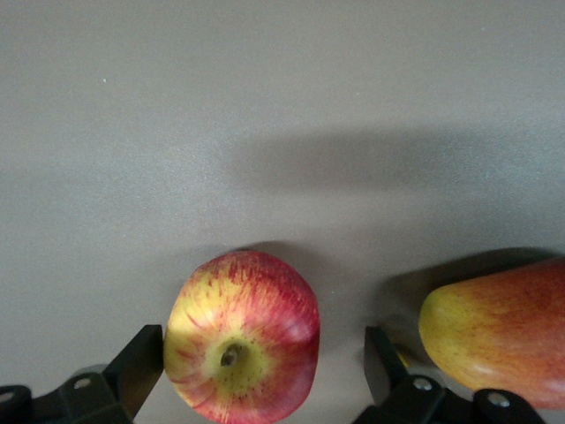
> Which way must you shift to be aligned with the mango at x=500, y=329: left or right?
right
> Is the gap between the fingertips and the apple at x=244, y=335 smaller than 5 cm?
Yes
